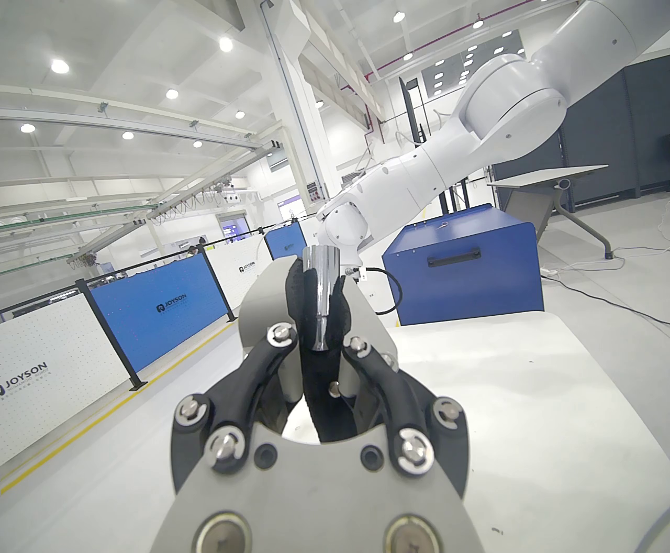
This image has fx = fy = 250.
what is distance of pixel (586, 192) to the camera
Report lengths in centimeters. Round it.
~298 cm
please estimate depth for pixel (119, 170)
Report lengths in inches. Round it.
~197 in
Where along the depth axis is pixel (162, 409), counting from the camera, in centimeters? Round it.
~191 cm
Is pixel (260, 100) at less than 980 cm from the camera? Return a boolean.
True
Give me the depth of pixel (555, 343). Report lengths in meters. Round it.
~0.49 m
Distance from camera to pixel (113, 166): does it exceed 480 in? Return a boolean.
False
